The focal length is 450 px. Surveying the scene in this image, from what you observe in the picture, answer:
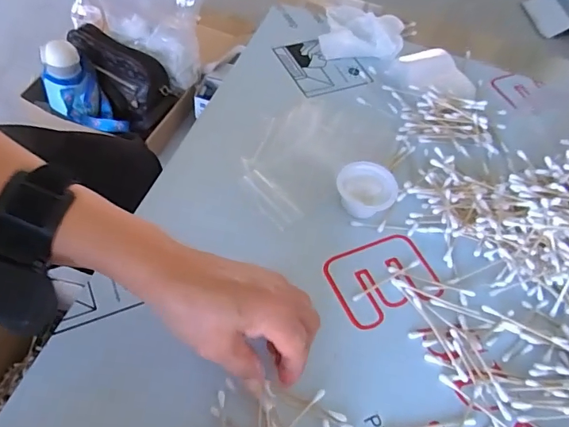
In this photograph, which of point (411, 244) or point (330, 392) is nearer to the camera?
point (330, 392)

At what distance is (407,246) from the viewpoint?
1.353 ft

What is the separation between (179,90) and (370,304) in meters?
0.823

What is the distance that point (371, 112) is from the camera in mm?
500

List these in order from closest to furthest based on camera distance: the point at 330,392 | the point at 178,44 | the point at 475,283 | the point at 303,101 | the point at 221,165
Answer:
the point at 330,392 < the point at 475,283 < the point at 221,165 < the point at 303,101 < the point at 178,44

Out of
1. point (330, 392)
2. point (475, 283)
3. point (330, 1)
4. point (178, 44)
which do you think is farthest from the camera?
point (178, 44)

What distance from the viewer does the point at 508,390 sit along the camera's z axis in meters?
0.342

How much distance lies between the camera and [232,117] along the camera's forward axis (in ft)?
1.556

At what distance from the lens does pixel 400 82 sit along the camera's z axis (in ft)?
1.734

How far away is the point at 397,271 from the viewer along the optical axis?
1.292ft

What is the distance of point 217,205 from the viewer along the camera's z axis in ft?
1.351

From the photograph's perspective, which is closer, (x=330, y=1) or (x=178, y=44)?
(x=330, y=1)

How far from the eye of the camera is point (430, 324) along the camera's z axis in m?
0.370

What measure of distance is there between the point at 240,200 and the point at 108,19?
2.630 ft

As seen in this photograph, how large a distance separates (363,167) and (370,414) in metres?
0.214

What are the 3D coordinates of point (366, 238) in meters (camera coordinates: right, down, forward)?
(0.074, 0.023, 0.414)

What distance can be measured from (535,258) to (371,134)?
19.2 centimetres

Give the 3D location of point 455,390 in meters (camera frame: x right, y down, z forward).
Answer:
(0.130, 0.134, 0.341)

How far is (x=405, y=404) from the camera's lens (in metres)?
0.332

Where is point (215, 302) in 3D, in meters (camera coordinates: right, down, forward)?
(-0.042, 0.054, 0.266)

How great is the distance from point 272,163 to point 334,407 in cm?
23.4

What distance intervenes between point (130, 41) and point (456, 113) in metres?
0.775
